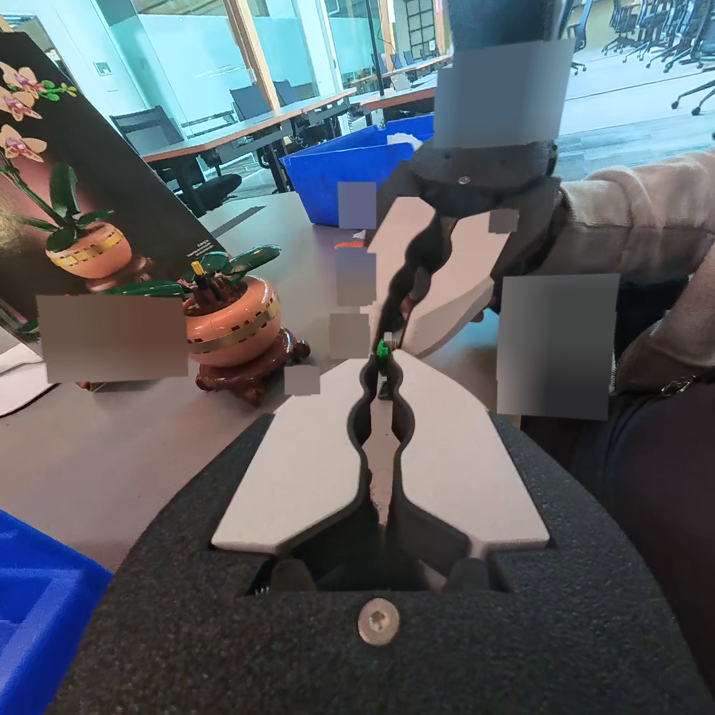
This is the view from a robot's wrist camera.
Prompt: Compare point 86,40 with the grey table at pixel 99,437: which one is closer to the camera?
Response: Should be the grey table at pixel 99,437.

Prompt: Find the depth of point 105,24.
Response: That's 15.0 ft.

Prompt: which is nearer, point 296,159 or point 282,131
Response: Point 296,159 is closer.

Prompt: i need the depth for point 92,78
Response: Close to 14.7 ft.

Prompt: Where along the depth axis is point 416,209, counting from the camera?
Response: Its depth is about 0.6 ft.

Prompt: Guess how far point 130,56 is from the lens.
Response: Roughly 15.5 ft.

